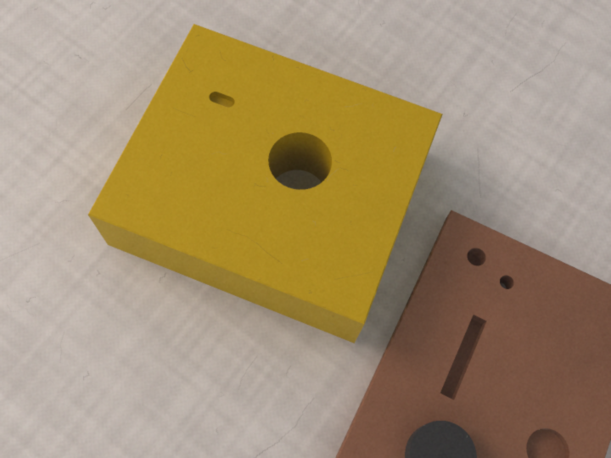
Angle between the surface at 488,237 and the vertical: 90°
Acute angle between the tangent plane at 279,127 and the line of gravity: 90°
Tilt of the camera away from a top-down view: 21°
